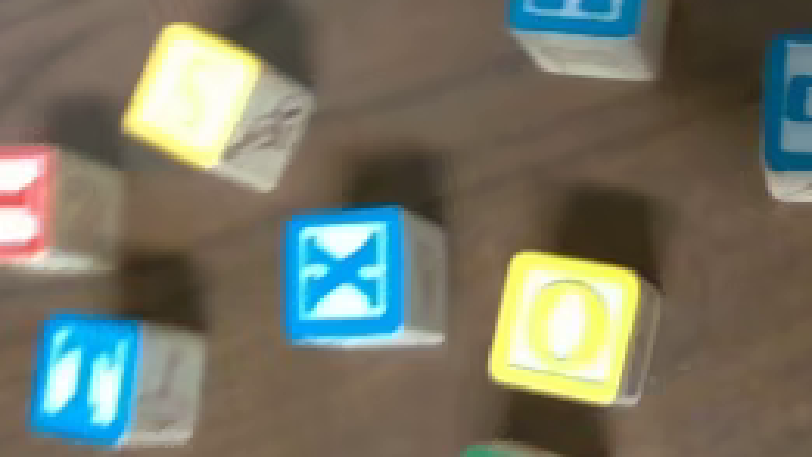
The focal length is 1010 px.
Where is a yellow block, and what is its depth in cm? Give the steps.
Location: (200, 76)
Opposite edges: (166, 149), (217, 39)
Apparent size = sqrt((217 - 166)^2 + (149 - 39)^2) = 121 px
True size: about 3.1 cm
Distance from the camera = focal length * true size / apparent size = 1010 * 3.1 / 121 = 25.9 cm
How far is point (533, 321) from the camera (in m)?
0.229
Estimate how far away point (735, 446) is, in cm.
24.5
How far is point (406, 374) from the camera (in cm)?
26.9
